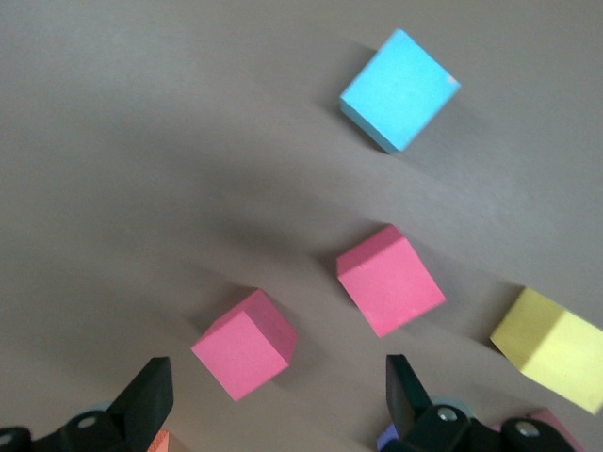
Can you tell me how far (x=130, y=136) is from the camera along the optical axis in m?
0.338

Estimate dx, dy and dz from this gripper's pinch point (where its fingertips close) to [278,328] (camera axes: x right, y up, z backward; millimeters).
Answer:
(-12, -30, -163)

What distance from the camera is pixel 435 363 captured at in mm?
343

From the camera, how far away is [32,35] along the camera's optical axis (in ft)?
1.090

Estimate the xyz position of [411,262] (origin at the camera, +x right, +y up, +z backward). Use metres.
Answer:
(0.080, -0.026, -0.272)

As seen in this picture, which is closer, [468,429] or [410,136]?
[468,429]

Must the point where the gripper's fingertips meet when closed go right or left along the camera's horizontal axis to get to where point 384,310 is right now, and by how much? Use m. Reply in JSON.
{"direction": "right", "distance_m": 0.073}

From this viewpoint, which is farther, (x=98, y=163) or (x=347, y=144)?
(x=98, y=163)

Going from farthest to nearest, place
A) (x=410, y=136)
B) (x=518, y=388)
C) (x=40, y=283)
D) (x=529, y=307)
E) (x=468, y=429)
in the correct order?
(x=40, y=283) > (x=518, y=388) > (x=529, y=307) > (x=410, y=136) > (x=468, y=429)

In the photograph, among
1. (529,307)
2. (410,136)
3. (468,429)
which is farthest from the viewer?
(529,307)

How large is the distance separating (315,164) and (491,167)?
15.2cm

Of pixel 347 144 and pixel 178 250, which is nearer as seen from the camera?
pixel 347 144

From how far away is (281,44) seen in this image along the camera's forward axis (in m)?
0.313

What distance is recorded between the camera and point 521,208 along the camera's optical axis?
314 mm

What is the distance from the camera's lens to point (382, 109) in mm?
260

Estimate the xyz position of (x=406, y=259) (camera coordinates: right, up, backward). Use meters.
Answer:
(0.077, -0.024, -0.272)

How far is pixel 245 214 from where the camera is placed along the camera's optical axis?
339 millimetres

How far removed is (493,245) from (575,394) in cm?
12.6

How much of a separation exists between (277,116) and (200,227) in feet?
0.412

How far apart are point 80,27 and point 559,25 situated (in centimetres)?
40.9

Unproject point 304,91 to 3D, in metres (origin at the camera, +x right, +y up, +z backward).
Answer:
(0.001, 0.118, -0.317)

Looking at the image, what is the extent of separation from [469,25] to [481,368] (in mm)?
303

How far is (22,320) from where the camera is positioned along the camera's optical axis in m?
0.379

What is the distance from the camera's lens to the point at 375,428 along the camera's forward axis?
1.178 ft

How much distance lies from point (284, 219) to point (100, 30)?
23.8 cm

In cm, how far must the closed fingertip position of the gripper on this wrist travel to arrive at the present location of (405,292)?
14.3

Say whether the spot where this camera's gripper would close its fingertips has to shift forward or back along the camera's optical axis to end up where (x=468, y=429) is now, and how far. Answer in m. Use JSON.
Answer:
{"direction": "back", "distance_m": 0.066}
